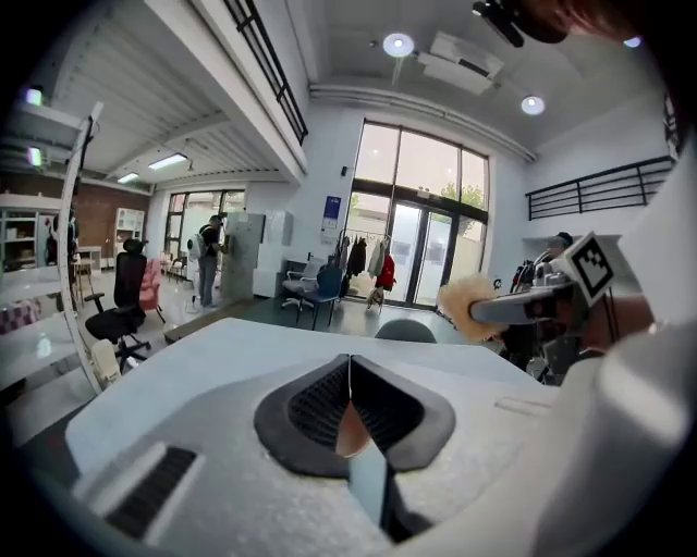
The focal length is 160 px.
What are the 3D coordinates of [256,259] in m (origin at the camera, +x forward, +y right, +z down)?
(2.899, -1.771, -0.274)

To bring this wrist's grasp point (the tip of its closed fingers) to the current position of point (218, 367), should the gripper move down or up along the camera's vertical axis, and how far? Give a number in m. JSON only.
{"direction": "down", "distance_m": 0.179}

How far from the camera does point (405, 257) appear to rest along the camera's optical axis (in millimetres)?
3603

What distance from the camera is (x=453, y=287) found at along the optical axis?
201mm

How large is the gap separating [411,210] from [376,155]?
157.9 centimetres

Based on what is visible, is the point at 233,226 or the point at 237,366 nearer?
the point at 237,366

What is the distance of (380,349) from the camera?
540mm

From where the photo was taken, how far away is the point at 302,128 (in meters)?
2.857

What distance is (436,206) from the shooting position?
3.426 meters

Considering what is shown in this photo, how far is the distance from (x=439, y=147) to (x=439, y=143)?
0.511 ft

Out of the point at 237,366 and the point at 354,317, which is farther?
the point at 354,317

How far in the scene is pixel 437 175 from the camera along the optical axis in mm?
3410

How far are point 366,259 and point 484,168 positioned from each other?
172.23 inches

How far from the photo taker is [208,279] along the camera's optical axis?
2.452 m

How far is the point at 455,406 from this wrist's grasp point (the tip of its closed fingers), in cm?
41.3

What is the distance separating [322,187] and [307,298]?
2396 mm

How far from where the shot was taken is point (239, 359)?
362 millimetres

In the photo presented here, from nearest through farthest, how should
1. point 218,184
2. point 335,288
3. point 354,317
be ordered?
1. point 335,288
2. point 354,317
3. point 218,184

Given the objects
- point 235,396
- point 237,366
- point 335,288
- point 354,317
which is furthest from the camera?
point 354,317

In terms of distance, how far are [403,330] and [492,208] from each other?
4680 mm

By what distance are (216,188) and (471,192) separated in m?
6.589

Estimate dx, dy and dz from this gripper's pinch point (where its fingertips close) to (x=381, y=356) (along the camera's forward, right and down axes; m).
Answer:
(0.391, 0.100, 0.219)

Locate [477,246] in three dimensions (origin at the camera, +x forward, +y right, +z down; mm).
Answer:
(3535, 3280, -698)

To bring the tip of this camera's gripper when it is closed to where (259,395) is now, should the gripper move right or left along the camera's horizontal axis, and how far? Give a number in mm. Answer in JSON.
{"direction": "left", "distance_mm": 197}

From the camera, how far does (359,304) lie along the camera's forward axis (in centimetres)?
350.6

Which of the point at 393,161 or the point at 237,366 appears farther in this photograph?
the point at 393,161

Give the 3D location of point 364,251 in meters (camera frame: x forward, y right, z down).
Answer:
(3.206, 0.303, -0.434)
